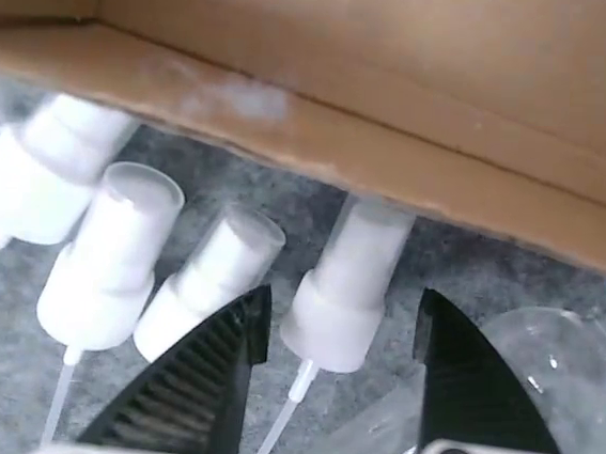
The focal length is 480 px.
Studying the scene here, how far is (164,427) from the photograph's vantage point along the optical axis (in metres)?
0.085

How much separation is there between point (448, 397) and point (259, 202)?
0.065 metres

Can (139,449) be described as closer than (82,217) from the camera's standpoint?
Yes

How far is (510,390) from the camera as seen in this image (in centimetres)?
9.1

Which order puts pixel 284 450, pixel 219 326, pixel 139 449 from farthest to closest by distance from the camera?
1. pixel 284 450
2. pixel 219 326
3. pixel 139 449

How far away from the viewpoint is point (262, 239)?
0.121 metres

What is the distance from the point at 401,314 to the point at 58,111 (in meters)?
0.099

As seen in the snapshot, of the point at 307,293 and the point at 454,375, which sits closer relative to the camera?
the point at 454,375

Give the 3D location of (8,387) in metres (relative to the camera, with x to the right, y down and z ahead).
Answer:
(-0.091, 0.050, 0.153)

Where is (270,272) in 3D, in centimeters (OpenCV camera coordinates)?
(-0.9, 1.3, 13.4)

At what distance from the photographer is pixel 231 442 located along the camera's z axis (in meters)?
0.096

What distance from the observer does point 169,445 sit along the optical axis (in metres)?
0.082

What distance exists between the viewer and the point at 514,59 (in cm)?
10.8

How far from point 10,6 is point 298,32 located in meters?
0.055

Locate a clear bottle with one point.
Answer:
[570,376]

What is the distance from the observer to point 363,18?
107 millimetres

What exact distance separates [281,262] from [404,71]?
0.058m

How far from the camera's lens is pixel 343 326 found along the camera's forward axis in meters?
0.117
